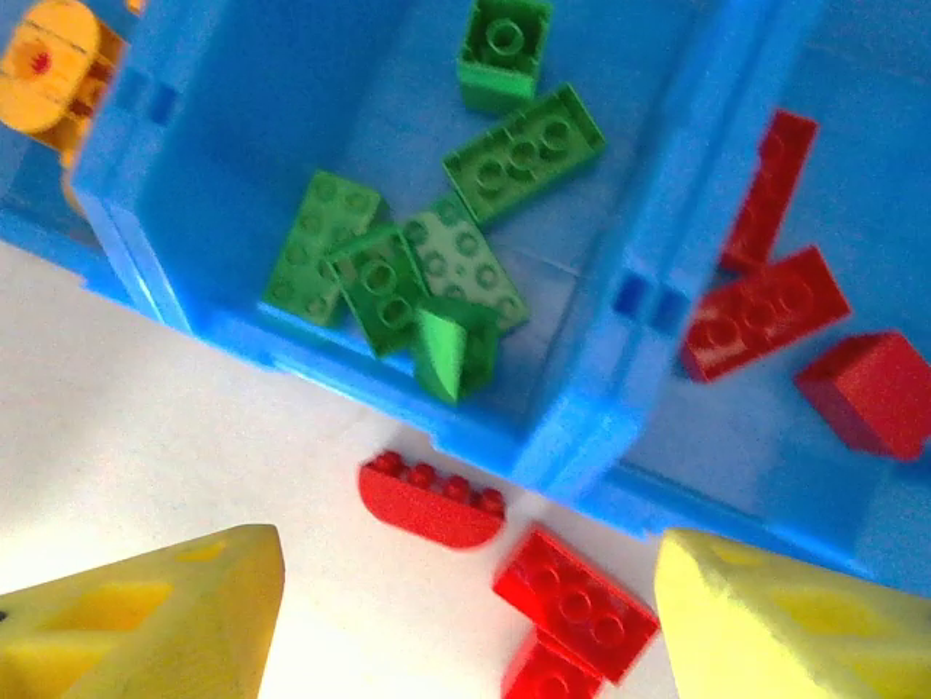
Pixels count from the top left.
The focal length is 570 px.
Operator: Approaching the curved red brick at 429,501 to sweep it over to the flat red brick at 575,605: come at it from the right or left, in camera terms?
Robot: left
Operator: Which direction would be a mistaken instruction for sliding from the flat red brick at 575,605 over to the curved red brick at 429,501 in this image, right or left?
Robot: right
